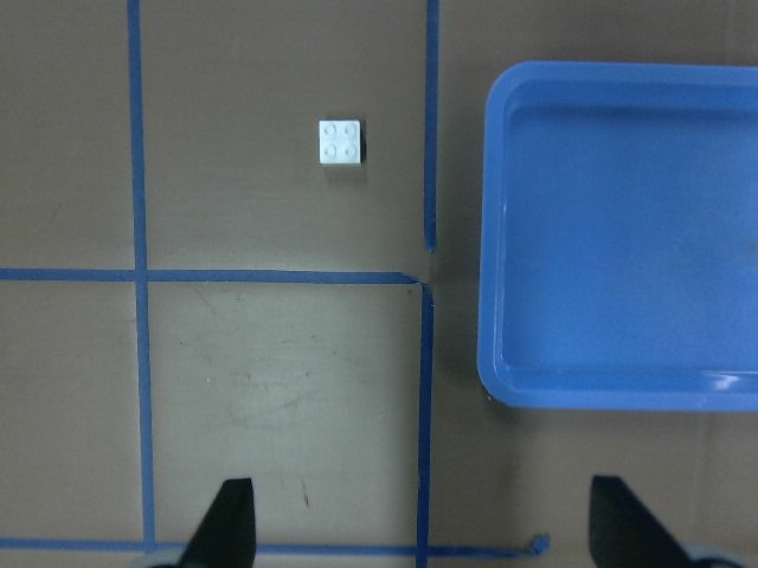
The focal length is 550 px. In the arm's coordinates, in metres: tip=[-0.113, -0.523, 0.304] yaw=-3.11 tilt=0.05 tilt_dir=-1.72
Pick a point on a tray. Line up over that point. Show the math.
Tray: pixel (620, 275)
Spot straight below the gripper: (396, 328)
Gap right in the picture ≈ 0.187 m
Gap up in the picture ≈ 0.042 m
Picture right, in the arm's axes = (cos(yaw), sin(yaw)) = (cos(-3.11), sin(-3.11)) = (-1.000, -0.032)
Picture up, in the arm's axes = (-sin(yaw), cos(yaw)) = (0.032, -1.000)
Move = gap right * picture right + gap up * picture up = 0.187 * (-1.000, -0.032) + 0.042 * (0.032, -1.000) = (-0.186, -0.048) m
Target = tip + move = (-0.113, -0.523) + (-0.186, -0.048) = (-0.299, -0.571) m
Distance to move = sqrt((-0.186)^2 + (-0.048)^2) = 0.192 m
Lined up before moving (within 0.02 m)? 0.192 >= 0.02, so no
